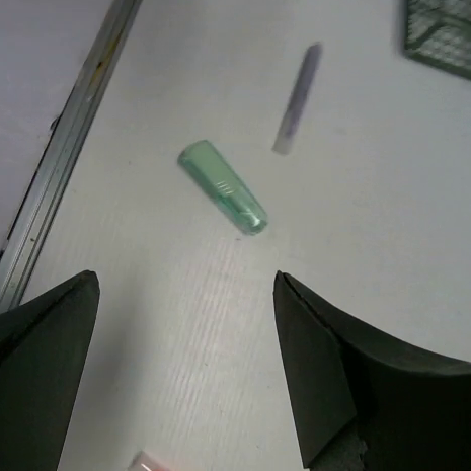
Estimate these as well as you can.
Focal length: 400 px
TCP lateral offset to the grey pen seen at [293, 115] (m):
0.09 right
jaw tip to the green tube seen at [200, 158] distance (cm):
19
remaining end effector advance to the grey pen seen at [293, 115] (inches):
9
